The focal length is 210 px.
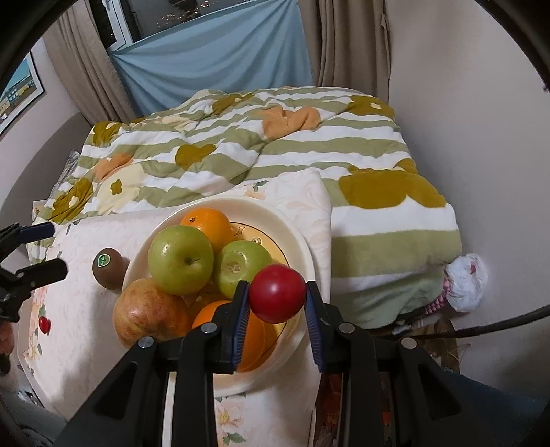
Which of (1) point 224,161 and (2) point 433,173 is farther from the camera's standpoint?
(2) point 433,173

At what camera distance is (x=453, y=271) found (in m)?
0.402

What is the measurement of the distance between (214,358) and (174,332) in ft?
0.305

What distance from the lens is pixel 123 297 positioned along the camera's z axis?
128mm

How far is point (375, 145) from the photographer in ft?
1.780

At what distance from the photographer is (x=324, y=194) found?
0.774 ft

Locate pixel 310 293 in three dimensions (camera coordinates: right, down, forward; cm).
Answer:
(1.8, 2.9, 10.3)

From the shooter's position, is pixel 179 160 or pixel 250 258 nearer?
pixel 250 258

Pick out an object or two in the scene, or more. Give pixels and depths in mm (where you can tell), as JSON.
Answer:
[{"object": "small red fruit", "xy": [276, 292], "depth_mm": 104}, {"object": "bowl", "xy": [295, 237], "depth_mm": 183}, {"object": "white plastic bag", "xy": [465, 281]}]

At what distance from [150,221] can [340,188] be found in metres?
0.351

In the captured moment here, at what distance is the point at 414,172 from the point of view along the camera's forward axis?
0.418 metres

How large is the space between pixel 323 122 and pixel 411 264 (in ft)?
1.852

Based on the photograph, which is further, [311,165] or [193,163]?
[193,163]

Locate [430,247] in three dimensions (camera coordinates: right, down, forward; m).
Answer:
(0.271, 0.021, 0.297)

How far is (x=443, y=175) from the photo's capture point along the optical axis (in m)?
0.540

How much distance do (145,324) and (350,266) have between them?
31.9 cm

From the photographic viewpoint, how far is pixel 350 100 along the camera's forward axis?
710 mm

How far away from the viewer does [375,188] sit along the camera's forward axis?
0.367 meters
